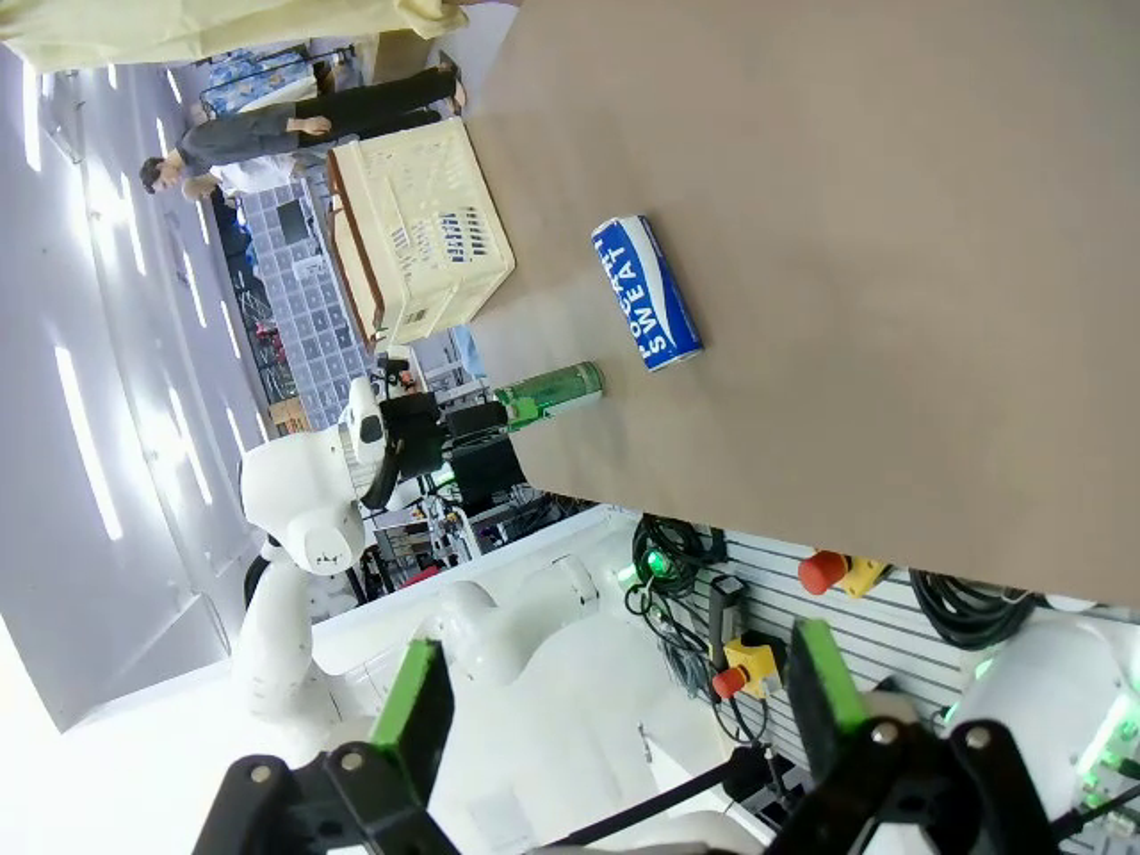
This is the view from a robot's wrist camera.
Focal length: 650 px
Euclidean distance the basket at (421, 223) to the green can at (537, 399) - 294mm
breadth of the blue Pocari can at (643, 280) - 51mm
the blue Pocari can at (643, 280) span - 129mm
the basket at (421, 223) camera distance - 793mm
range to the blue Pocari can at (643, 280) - 509mm
